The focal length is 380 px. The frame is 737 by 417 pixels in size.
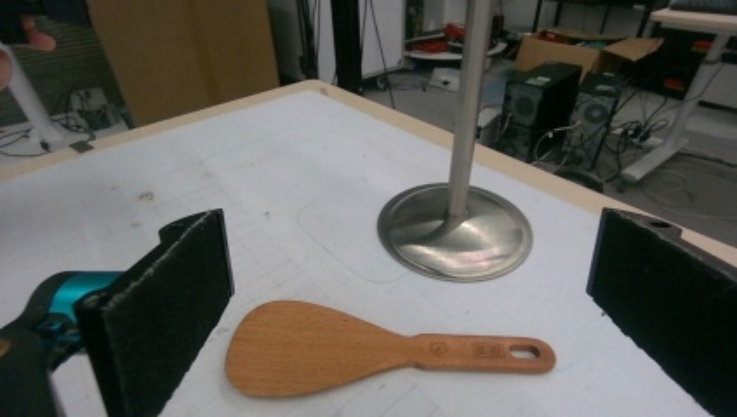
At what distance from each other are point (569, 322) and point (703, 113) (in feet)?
8.319

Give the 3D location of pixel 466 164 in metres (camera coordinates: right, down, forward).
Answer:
(0.084, -0.037, 0.324)

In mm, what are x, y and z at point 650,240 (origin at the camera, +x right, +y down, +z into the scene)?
(54, 6, 71)

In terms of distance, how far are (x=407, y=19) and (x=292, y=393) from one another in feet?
10.059

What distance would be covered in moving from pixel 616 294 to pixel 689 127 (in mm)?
2501

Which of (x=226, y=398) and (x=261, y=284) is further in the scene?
(x=261, y=284)

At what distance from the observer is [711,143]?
1.803m

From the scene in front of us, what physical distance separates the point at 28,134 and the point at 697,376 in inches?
102.81

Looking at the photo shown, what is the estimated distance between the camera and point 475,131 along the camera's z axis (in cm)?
30.6

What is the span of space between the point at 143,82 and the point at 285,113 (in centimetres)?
144.5

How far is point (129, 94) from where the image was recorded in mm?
1689

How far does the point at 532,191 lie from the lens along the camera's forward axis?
0.415 meters

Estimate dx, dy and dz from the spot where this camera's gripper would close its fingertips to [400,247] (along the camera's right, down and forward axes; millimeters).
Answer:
(21, 30, 234)

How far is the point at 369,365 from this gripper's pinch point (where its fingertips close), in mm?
167

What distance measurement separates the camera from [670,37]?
2194 millimetres

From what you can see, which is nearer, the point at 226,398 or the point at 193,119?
the point at 226,398

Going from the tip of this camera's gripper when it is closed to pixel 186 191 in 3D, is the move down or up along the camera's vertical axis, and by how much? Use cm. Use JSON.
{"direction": "up", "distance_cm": 2.5}

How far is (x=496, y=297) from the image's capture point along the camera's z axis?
0.982 ft

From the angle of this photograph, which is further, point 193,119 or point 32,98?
point 32,98

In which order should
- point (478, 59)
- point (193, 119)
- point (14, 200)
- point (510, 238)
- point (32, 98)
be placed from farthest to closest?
point (32, 98) > point (193, 119) > point (14, 200) > point (510, 238) > point (478, 59)

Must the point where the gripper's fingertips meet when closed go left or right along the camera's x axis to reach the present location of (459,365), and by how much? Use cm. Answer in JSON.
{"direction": "right", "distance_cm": 5.1}

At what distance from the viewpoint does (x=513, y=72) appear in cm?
267.8

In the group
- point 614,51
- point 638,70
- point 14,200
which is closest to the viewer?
point 14,200

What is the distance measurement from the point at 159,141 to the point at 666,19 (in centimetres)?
143.6

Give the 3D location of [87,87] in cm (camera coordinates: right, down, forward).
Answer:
(-161.0, -69.0, 214.9)

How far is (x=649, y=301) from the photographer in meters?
0.072

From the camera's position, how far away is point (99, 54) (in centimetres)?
212.5
